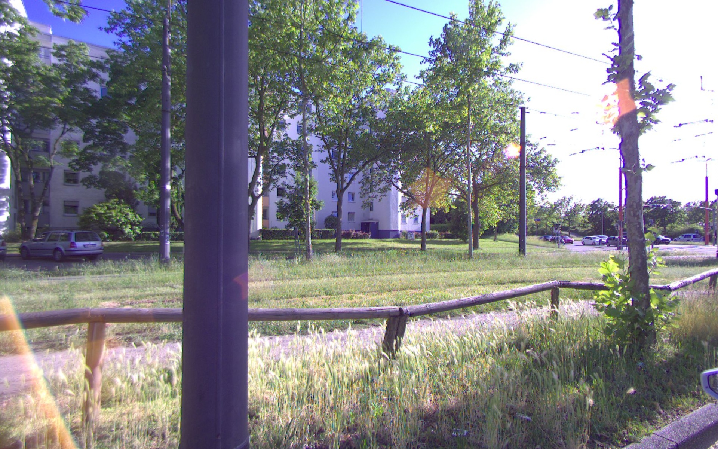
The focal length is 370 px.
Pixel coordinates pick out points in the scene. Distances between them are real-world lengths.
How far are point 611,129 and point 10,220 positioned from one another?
42142 millimetres

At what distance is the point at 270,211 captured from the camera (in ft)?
151

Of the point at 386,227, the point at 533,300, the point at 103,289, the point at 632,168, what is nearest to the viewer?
the point at 632,168

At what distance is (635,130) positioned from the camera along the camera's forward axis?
14.3 ft

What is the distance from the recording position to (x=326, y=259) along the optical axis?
15095mm

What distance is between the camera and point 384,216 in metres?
51.6

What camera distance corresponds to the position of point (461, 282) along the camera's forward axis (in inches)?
385

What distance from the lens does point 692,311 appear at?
4.94 m

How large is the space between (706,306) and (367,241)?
32.5 meters

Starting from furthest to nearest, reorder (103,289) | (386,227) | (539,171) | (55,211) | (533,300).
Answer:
(386,227) → (55,211) → (539,171) → (103,289) → (533,300)

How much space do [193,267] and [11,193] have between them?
32.3m

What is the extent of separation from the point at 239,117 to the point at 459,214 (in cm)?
5014

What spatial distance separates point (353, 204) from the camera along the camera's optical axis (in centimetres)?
5326

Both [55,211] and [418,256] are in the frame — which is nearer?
[418,256]

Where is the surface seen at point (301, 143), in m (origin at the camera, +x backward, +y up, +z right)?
(-14.92, 3.28, -2.42)

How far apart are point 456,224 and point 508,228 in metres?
23.6

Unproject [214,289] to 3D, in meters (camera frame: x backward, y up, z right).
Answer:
(-7.81, -1.26, -3.13)

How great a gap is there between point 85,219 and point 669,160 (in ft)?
138

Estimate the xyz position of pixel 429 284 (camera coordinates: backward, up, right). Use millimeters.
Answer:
(-9429, -1407, 1727)

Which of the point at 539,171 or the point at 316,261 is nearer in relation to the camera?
the point at 316,261

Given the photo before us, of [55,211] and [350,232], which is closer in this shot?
[55,211]

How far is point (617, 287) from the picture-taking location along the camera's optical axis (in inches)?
171

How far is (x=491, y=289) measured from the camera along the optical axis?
849 cm
